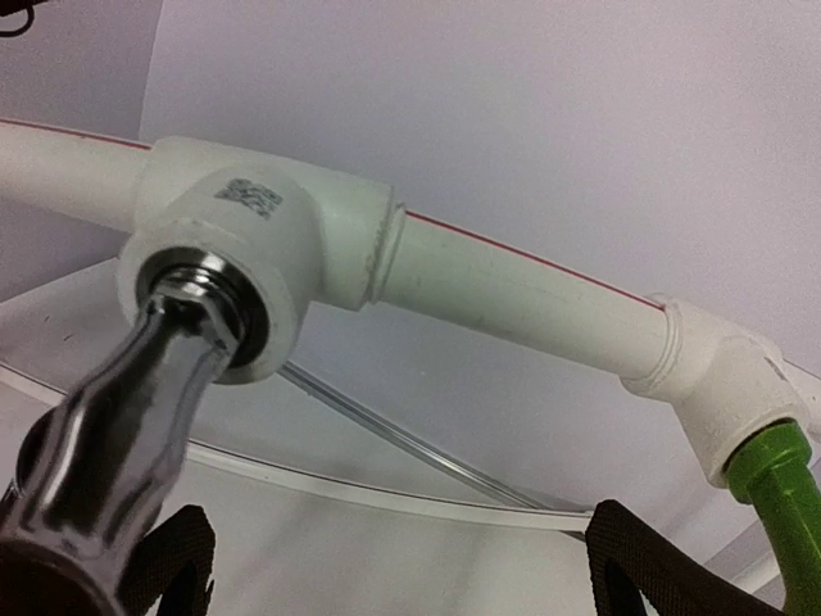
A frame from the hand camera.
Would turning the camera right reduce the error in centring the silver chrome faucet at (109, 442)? no
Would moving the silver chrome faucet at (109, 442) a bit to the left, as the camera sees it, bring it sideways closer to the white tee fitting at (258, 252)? no
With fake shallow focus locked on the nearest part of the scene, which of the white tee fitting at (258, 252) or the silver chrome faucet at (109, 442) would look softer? the white tee fitting
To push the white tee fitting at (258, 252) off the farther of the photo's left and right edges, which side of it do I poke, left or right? left
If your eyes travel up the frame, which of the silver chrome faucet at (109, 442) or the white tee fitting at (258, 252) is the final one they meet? the white tee fitting
